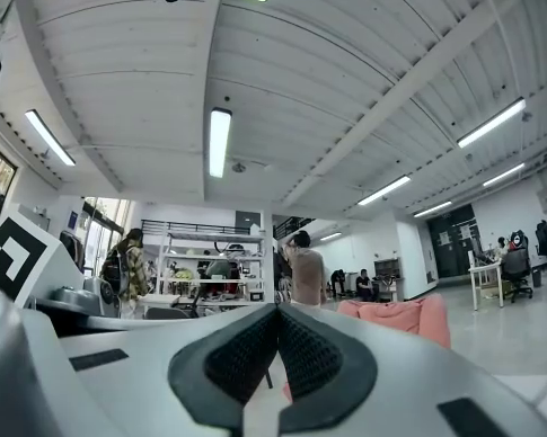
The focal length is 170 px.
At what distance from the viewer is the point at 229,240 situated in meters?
3.476

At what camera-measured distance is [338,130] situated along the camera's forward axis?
218.0cm

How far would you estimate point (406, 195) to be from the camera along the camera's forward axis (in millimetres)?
3793

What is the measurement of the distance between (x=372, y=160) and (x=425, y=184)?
1974 mm

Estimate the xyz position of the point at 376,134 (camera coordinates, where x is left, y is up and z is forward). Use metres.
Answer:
(-1.550, 1.281, 2.194)

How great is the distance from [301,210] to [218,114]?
3.245 meters

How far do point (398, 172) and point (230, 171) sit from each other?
134.17 inches

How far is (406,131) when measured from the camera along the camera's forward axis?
2039 millimetres

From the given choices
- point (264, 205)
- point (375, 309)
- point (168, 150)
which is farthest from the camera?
point (264, 205)

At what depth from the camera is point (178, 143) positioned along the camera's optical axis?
221.5 centimetres

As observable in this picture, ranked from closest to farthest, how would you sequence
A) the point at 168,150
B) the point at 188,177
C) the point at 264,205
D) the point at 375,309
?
1. the point at 375,309
2. the point at 168,150
3. the point at 188,177
4. the point at 264,205

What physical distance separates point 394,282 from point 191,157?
18.634ft

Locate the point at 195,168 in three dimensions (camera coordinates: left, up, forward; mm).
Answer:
(1358, 876, 2770)

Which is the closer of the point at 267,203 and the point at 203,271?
the point at 203,271

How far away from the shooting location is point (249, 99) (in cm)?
176.6

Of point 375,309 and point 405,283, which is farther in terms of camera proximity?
point 405,283

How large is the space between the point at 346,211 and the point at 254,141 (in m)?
3.397

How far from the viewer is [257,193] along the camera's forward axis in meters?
3.797

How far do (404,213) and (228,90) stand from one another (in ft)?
17.833

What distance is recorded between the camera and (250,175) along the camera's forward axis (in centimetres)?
317.7

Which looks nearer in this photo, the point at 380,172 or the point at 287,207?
the point at 380,172

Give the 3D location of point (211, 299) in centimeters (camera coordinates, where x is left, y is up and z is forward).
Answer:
(118.3, -153.0, 295.8)

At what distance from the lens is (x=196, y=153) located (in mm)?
2431
